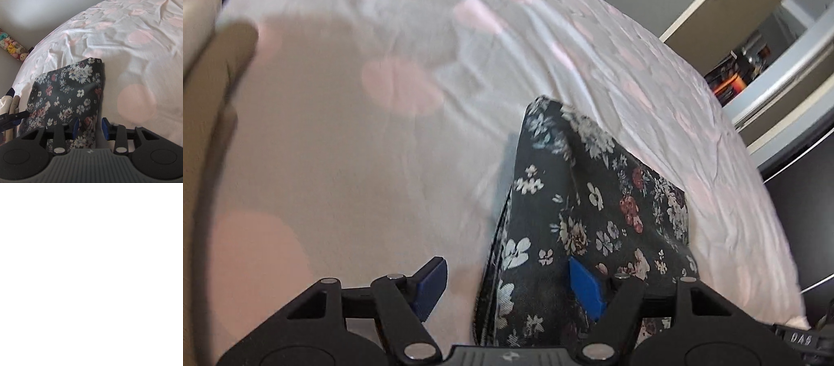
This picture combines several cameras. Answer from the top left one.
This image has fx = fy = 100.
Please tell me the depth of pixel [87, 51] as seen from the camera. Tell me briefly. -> Roughly 12.6 in.
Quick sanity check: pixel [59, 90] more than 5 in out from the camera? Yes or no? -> Yes
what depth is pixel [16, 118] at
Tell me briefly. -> It's 9.0 in away.
